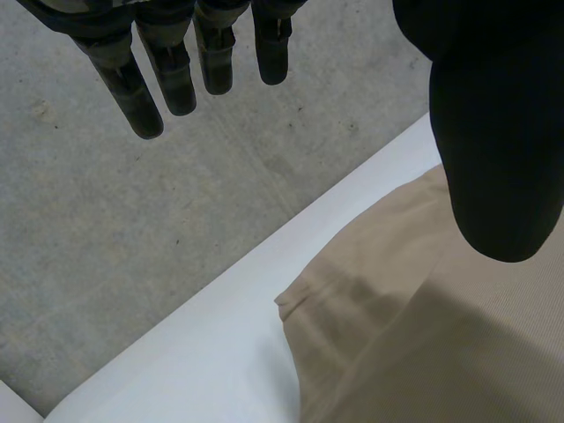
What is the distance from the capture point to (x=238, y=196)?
66.7cm

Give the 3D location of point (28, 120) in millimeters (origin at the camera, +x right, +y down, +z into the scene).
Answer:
(-414, -154, 559)

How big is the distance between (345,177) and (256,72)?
0.900 ft

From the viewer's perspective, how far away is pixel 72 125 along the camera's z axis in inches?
22.73

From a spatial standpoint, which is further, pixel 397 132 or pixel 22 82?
pixel 397 132

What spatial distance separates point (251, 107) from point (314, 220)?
254mm

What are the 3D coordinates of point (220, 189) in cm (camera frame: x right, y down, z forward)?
(-11.8, -4.7, 65.7)

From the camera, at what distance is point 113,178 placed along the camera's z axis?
0.602 m

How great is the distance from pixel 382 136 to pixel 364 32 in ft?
0.716

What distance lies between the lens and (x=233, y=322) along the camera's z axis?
44.4cm

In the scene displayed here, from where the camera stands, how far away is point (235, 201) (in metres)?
0.666

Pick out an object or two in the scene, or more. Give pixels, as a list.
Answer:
- trousers (423,335)

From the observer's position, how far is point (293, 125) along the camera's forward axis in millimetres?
688

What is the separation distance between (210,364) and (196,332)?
0.112 m

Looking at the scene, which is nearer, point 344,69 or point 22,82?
point 22,82

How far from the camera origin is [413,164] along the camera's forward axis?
0.527 m

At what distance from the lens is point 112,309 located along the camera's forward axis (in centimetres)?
61.7
